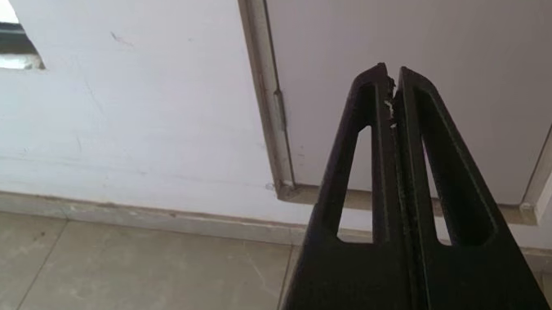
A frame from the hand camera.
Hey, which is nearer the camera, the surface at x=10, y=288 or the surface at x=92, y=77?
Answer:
surface at x=92, y=77
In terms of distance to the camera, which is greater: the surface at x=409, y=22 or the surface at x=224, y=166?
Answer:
surface at x=224, y=166
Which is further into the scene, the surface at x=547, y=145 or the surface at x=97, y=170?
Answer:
surface at x=97, y=170
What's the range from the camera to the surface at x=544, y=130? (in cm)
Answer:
86.9
